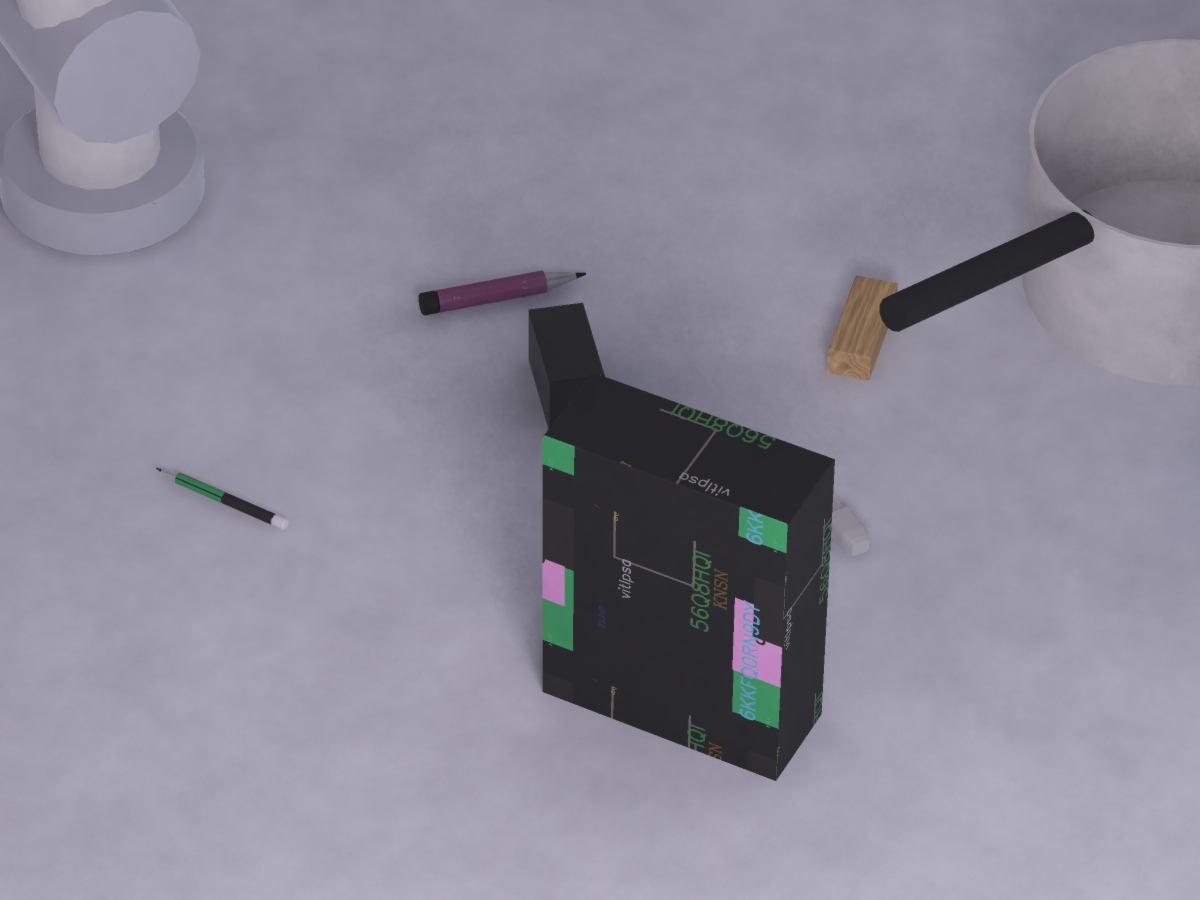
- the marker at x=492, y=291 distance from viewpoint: 10.9 feet
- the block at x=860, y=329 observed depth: 10.8 feet
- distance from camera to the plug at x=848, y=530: 10.4 feet
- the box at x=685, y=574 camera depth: 9.8 feet
